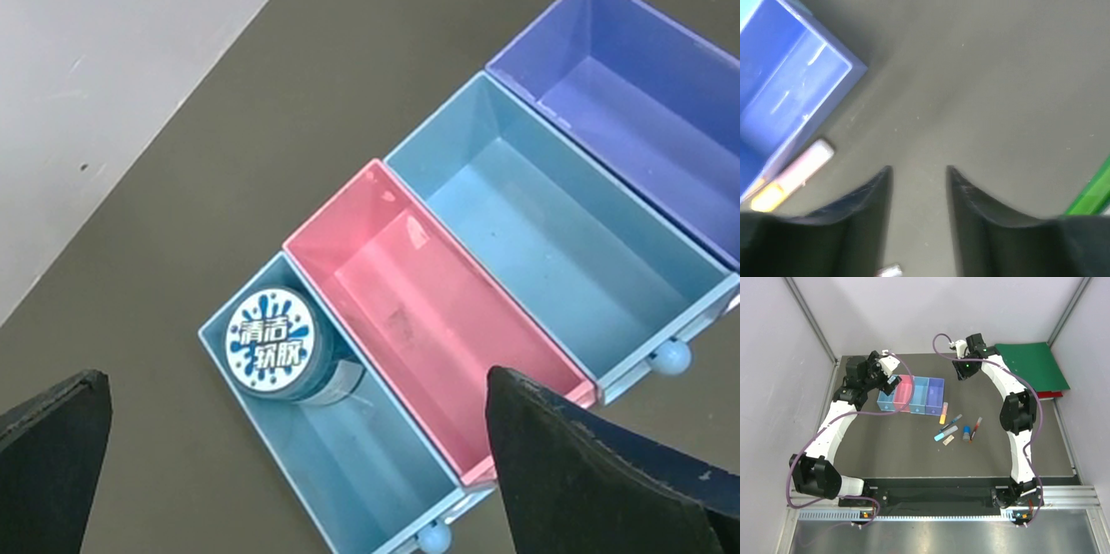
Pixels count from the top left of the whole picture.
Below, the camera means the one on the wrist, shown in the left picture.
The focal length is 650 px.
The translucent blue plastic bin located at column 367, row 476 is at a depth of 15.7 inches.
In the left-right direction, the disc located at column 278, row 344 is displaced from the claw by 0.4 inches left.
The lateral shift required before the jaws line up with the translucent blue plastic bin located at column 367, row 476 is 1.8 inches right.
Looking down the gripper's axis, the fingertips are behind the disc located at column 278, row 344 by 5.3 inches.
